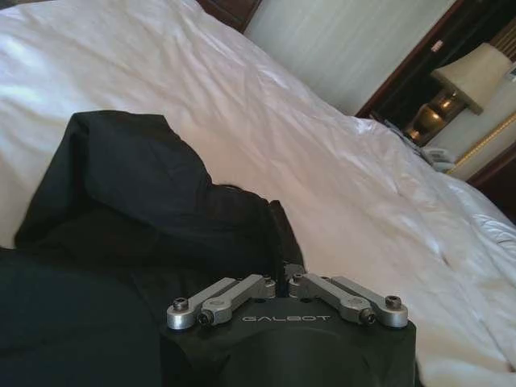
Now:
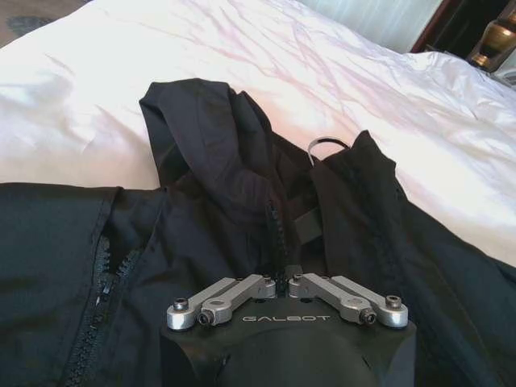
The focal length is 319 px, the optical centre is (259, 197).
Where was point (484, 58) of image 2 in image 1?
[416, 133]
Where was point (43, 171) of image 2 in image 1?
out of view
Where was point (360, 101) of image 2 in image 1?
[290, 163]
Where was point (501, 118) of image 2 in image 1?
[416, 195]
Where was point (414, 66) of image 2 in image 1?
[354, 130]
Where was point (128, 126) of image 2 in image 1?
[10, 162]
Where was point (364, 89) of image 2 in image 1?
[298, 150]
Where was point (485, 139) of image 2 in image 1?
[399, 215]
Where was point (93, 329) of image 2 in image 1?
out of view
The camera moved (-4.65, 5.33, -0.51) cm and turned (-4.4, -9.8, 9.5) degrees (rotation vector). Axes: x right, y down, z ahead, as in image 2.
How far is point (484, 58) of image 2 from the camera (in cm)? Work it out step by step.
Same point in image 1: (416, 133)
Lens distortion: small
With the camera's turn undone = (416, 133) rotated by (4.4, 9.8, -9.5) degrees = (478, 65)
Shift in y = 65 - 58 = 7 px, too small to triangulate
Depth ≈ 208.7 cm
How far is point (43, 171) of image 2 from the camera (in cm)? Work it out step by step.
Same point in image 1: out of view, so can't triangulate
Depth ≈ 24.7 cm
